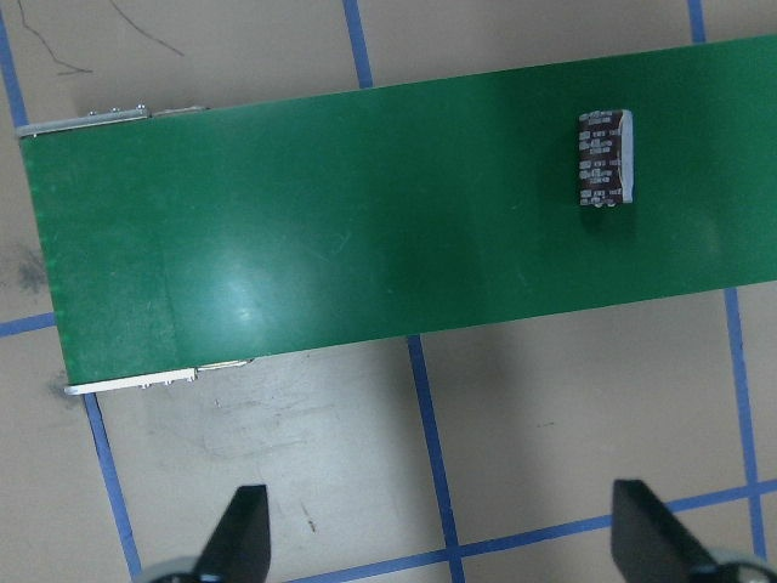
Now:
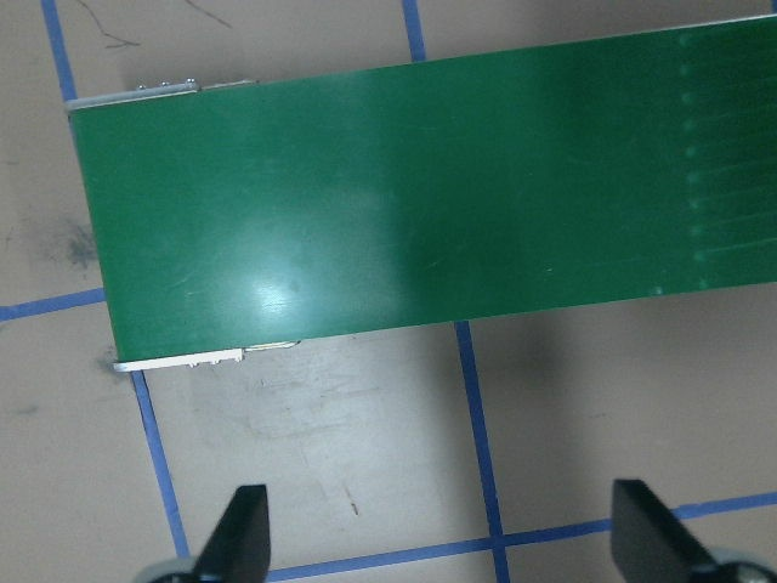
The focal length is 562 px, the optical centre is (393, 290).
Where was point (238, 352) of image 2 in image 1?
[191, 372]
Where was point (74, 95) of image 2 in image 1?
[25, 121]
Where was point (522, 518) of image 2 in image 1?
[477, 527]
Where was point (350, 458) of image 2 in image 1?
[307, 475]
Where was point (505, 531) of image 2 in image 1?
[461, 542]
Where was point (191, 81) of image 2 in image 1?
[141, 108]
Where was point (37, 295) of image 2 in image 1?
out of view
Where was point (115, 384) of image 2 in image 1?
[67, 409]
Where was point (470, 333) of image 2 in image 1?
[422, 348]
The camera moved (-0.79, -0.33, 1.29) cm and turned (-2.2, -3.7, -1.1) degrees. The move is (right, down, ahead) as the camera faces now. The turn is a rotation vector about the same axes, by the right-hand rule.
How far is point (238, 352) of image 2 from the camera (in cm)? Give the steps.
In image 1: (191, 372)
Lens distortion: small
Corrected for the turn = (191, 372) rotated by (2.2, 3.7, 1.1) degrees = (231, 345)
Shift in x = 231 - 238 = -7 px, too small to triangulate
Depth ≈ 34.2 cm
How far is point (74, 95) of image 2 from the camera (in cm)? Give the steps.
In image 1: (25, 121)
Lens distortion: small
Corrected for the turn = (25, 121) rotated by (2.2, 3.7, 1.1) degrees = (74, 98)
Shift in y = 98 - 95 = 3 px, too small to triangulate
Depth ≈ 39.4 cm
